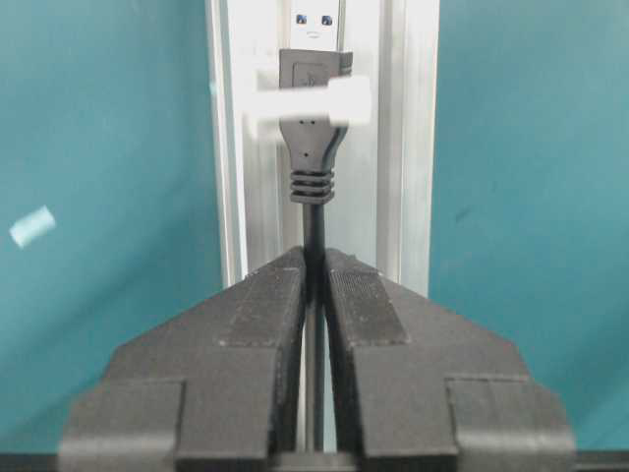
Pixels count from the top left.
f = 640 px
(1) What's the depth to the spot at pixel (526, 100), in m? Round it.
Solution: 0.22 m or so.
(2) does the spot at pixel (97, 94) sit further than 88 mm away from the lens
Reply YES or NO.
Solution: YES
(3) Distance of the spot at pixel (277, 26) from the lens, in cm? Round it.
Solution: 16 cm from the camera.
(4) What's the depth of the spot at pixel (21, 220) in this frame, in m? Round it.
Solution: About 0.18 m.
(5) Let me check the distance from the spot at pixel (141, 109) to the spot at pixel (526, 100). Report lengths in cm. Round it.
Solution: They're about 13 cm apart.
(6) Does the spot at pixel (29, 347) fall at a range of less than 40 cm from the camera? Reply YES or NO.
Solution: YES
